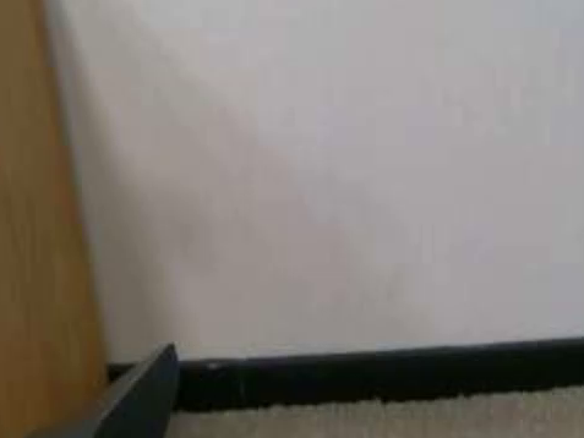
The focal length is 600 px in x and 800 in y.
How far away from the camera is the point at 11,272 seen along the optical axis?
539 mm

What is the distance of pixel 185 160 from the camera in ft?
2.075

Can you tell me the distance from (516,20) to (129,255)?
44.4 cm

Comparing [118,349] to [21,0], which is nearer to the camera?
[21,0]

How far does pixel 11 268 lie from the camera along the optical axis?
53.9 centimetres

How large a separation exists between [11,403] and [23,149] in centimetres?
16.6

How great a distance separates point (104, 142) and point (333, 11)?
25.5 centimetres

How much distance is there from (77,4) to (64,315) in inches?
8.96

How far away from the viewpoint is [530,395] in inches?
25.85

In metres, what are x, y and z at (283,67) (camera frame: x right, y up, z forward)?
(-0.006, 0.111, 0.593)

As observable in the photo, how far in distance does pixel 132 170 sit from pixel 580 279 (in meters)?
0.491

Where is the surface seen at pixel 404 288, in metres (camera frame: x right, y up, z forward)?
(0.126, -0.059, 0.644)

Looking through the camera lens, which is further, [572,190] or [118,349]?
[118,349]

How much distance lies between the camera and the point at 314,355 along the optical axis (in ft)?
2.235

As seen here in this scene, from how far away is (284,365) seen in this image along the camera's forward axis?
685mm

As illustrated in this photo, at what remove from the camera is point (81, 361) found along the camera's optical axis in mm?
647

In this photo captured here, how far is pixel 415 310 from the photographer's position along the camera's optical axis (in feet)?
2.135

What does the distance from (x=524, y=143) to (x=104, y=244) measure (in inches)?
17.83

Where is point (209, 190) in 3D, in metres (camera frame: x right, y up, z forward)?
(-0.083, 0.021, 0.638)

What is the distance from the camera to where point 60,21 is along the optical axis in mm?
607
